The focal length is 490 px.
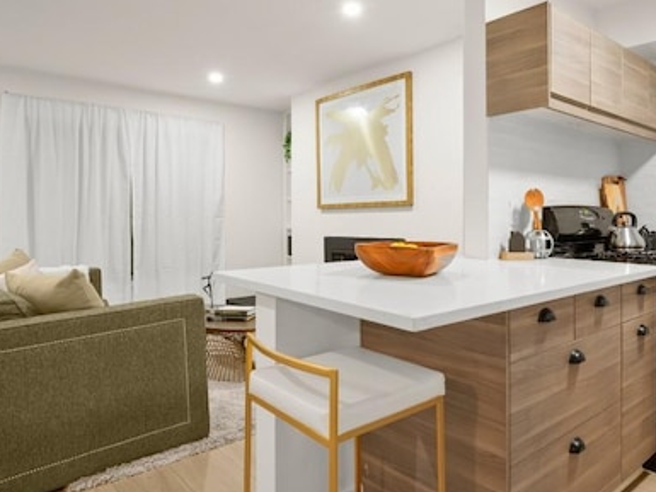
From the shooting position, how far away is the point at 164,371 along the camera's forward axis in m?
2.49

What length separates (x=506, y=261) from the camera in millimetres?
2203

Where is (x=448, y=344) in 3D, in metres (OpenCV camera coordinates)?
(0.37, 0.30, 1.46)

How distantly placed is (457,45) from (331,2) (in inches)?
43.2

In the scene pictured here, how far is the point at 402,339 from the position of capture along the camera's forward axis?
1611 mm

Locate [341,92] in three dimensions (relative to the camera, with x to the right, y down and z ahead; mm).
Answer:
(147, -1462, 4538)

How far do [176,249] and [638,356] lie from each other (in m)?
4.59

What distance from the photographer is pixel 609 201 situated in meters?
2.98

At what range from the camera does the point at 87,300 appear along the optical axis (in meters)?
2.41

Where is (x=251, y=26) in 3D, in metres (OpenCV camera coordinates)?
(-0.53, -1.56, 3.43)

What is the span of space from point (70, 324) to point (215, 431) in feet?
3.12

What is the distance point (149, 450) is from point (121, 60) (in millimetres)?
3229

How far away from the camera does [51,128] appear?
4.70 meters

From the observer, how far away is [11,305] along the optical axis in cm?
221

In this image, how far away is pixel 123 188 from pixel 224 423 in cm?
315

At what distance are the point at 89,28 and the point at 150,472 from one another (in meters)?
2.93

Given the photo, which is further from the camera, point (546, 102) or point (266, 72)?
point (266, 72)

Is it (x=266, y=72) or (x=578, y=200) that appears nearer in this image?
(x=578, y=200)

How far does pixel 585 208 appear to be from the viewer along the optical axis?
2549 mm

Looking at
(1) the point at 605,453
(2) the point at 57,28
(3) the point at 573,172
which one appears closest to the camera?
(1) the point at 605,453

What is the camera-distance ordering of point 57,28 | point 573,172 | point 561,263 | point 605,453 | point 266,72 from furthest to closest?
point 266,72 > point 57,28 > point 573,172 > point 561,263 > point 605,453

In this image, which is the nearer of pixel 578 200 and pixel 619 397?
pixel 619 397

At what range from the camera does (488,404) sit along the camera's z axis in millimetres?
1358
